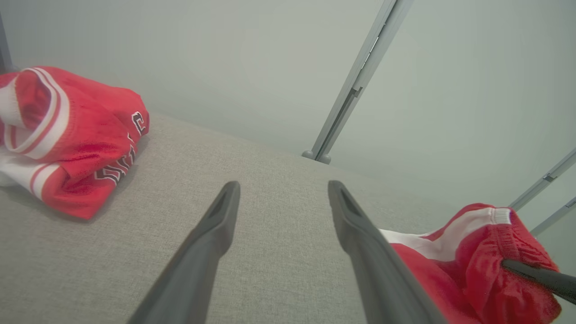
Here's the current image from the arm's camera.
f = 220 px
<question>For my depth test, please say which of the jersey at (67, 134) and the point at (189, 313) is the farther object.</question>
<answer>The jersey at (67, 134) is the more distant one.</answer>
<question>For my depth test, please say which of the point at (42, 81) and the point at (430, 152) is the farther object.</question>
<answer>The point at (430, 152) is the more distant one.</answer>
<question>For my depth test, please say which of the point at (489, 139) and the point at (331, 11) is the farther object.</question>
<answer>The point at (489, 139) is the more distant one.</answer>
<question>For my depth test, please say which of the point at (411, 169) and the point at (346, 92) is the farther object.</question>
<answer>The point at (411, 169) is the more distant one.</answer>
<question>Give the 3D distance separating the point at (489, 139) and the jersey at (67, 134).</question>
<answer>About 112.6cm.</answer>
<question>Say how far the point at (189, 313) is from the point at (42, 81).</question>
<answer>Roughly 25.1cm in a straight line.</answer>
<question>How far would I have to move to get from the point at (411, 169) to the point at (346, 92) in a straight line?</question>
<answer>They're about 42.9cm apart.</answer>
